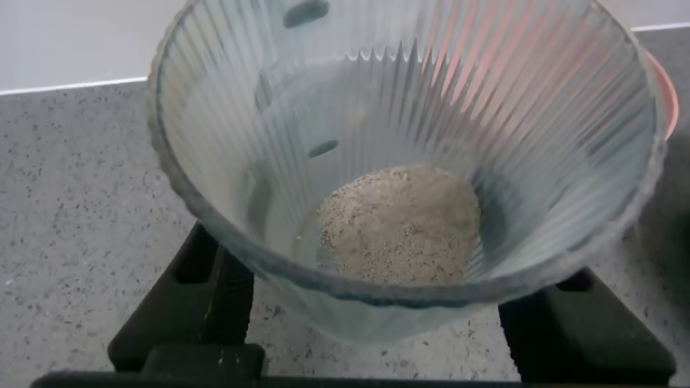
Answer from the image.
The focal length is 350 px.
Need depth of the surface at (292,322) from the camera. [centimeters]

roughly 23.1 centimeters

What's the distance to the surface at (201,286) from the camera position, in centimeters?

roughly 7.7 centimeters

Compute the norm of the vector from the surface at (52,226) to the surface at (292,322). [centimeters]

roughly 20.2 centimeters

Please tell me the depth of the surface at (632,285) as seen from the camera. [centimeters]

roughly 24.2 centimeters

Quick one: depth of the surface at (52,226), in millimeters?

roughly 266 millimeters

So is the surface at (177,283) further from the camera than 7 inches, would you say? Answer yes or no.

no

